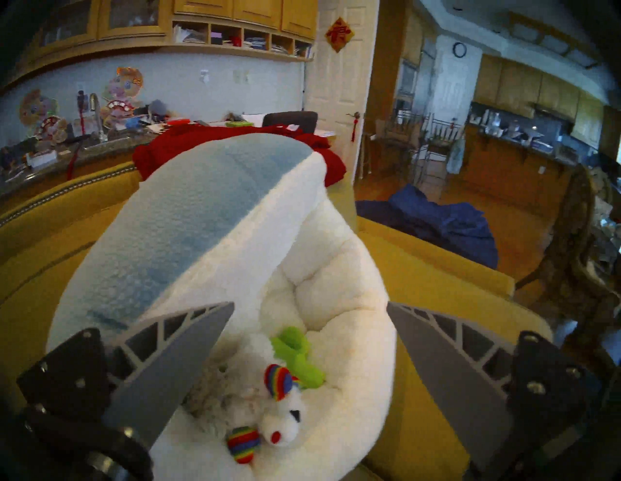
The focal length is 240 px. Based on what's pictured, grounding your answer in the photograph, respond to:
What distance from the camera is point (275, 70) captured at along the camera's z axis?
2.07 m

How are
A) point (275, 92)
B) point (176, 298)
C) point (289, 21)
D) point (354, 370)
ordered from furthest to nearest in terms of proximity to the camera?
point (275, 92) → point (289, 21) → point (354, 370) → point (176, 298)

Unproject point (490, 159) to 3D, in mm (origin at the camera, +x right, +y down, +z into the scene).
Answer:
(2691, -1202, 3152)

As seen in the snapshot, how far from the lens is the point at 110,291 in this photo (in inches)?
4.24

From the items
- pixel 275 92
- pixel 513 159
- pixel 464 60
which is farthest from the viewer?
pixel 464 60

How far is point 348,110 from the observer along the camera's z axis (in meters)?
2.27

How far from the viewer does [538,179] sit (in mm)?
2790

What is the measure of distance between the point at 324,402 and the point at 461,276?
671mm

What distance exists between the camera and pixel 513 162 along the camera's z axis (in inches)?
116.13

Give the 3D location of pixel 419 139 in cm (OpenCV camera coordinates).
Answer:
(139.5, -128.2, 287.1)

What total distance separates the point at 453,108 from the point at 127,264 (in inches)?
216.21

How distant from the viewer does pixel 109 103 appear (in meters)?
1.19

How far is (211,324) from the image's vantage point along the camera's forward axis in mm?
93

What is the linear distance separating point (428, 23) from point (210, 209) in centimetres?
471.8

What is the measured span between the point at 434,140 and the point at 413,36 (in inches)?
60.42

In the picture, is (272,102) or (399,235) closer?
(399,235)

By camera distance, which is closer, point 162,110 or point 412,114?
point 162,110

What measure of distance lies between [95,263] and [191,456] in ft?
0.56

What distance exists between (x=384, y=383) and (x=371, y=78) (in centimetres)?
368.7

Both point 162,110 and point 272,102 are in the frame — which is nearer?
point 162,110

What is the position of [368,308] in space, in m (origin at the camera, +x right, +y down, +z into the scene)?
(0.093, 0.107, 0.364)

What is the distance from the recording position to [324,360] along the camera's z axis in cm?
30.5

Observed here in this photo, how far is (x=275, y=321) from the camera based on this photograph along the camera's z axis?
0.37m
